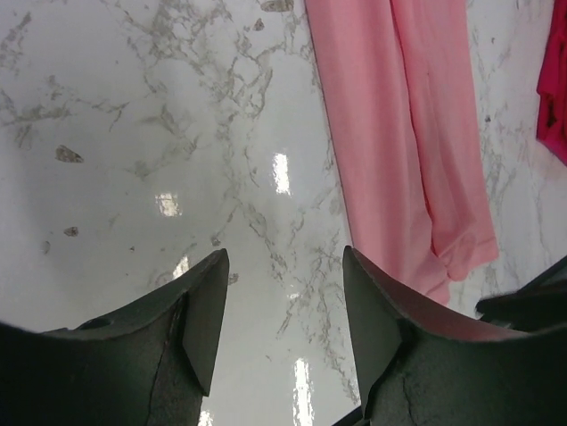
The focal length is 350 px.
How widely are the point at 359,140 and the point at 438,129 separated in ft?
0.321

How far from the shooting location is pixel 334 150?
24.8 centimetres

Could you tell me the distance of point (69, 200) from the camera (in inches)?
6.11

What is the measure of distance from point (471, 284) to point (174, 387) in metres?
0.386

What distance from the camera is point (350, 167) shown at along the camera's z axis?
0.836 feet

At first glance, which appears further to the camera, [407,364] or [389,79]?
[389,79]

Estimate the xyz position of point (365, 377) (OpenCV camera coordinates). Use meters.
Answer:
(0.025, 0.051, 0.107)

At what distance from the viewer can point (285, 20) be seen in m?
0.215

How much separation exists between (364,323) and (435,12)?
0.992 feet

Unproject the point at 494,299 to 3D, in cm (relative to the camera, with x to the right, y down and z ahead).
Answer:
(13.7, 5.6, 22.3)

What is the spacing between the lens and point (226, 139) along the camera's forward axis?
198 mm

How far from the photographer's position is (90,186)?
0.524ft

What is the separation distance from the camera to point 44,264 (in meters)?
0.151

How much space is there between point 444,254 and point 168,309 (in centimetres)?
29.7

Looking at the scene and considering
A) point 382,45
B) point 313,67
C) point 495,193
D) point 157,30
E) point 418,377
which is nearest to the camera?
point 418,377

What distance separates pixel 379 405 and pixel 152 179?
0.142m

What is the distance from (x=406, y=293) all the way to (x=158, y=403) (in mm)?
66

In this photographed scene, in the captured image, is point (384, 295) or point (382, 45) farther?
point (382, 45)

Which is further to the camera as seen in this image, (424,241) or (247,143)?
(424,241)

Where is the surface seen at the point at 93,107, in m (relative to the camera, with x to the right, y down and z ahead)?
(-0.086, -0.048, 0.158)

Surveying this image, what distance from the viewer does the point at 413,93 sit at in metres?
0.291

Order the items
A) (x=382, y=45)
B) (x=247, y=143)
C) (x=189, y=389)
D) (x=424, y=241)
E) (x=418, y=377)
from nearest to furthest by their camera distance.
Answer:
(x=418, y=377) → (x=189, y=389) → (x=247, y=143) → (x=382, y=45) → (x=424, y=241)

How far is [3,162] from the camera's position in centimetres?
14.1
